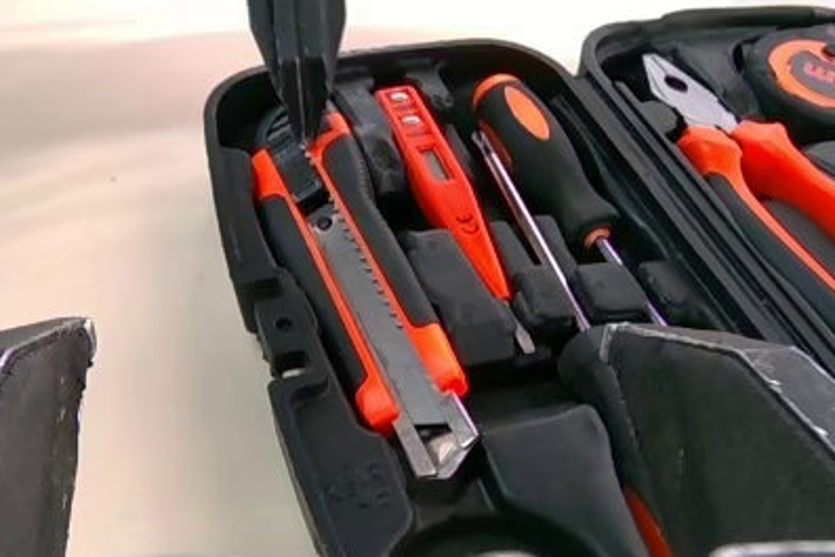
The range from the camera to the black-and-orange screwdriver near 526,135 is 282mm.
A grasp on the black-and-orange screwdriver near 526,135 requires a jaw opening of about 21mm.
